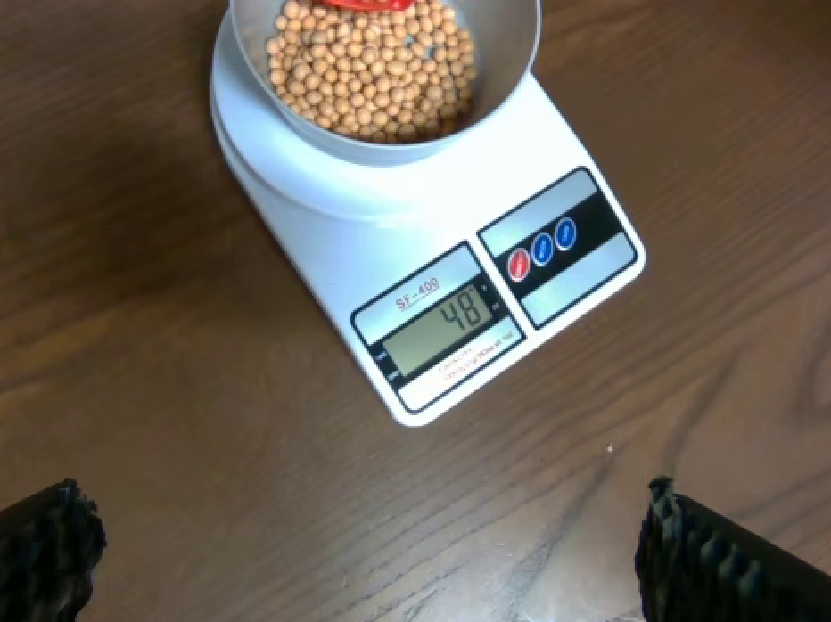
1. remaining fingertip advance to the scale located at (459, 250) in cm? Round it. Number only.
19
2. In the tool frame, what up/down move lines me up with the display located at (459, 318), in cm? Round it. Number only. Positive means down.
5
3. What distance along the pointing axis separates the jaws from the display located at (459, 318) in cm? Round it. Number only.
17
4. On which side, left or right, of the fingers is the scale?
right
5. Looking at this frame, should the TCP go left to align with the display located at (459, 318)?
Nope
